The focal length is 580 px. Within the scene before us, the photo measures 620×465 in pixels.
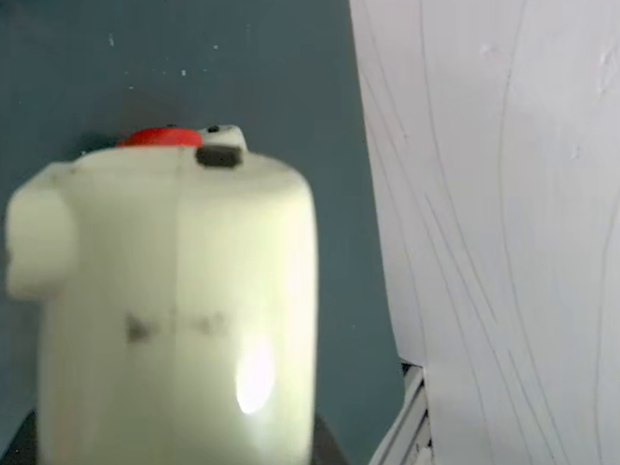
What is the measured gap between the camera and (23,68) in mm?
201

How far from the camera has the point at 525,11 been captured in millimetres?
526

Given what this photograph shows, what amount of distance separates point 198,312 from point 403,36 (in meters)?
0.54

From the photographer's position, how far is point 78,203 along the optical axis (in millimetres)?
66

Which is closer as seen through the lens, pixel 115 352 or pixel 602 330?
pixel 115 352

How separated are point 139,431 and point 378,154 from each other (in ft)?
1.83

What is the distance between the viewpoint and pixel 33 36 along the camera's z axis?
205 mm

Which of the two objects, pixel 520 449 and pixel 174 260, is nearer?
pixel 174 260

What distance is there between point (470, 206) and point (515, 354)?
13.0 cm

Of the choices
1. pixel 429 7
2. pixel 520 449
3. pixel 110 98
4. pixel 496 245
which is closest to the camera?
pixel 110 98

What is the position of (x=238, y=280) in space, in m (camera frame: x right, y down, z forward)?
(-0.009, 0.005, 0.071)

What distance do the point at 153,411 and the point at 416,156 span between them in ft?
1.80

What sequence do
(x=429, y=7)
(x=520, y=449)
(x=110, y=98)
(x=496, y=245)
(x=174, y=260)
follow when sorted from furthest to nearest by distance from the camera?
(x=520, y=449) → (x=496, y=245) → (x=429, y=7) → (x=110, y=98) → (x=174, y=260)

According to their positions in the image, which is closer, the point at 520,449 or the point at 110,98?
the point at 110,98

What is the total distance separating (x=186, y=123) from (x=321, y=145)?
0.555 ft

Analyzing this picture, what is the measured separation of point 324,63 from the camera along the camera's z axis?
0.46 meters

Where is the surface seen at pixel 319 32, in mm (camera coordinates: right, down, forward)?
(6, -147, 451)

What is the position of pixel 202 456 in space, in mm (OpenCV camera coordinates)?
(-13, 24, 73)

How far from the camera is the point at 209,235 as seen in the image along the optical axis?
0.225 ft

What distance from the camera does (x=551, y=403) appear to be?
0.62 m

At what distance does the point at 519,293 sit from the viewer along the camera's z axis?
0.60 m

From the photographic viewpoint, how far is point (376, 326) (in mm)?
551
